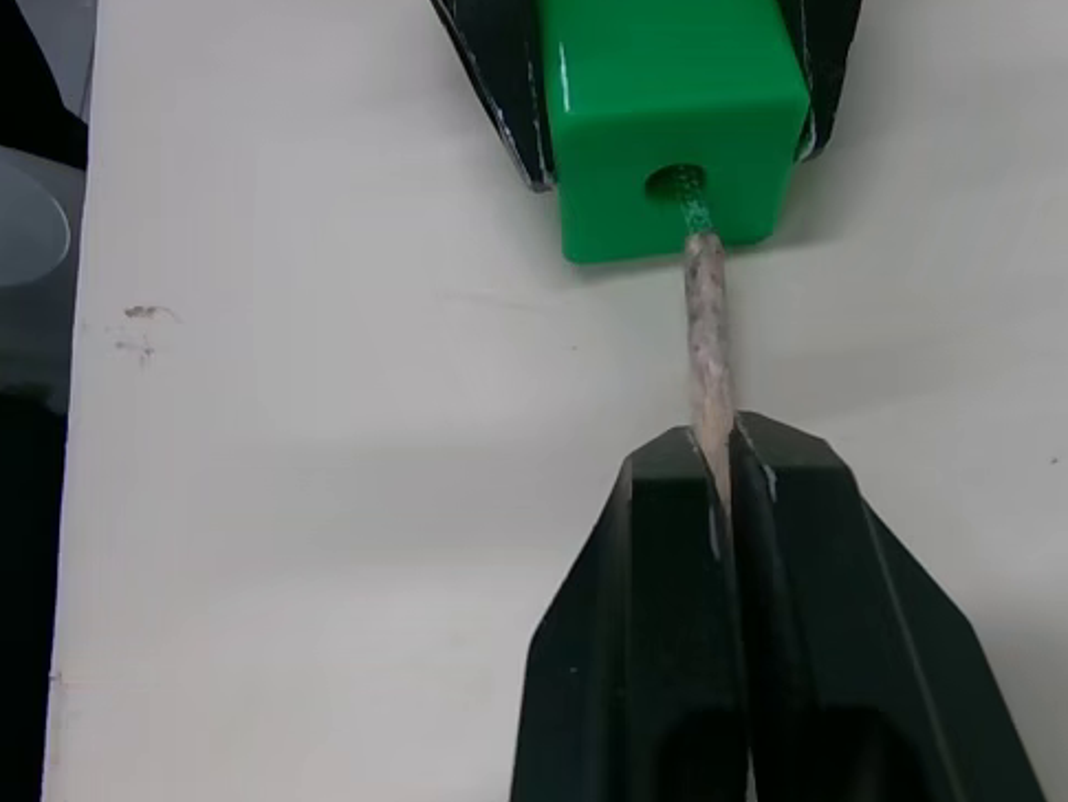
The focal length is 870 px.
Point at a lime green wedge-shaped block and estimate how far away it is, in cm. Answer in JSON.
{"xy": [672, 73], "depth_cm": 9.6}
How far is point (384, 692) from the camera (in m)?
0.097
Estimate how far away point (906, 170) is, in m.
0.122
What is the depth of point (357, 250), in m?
0.123
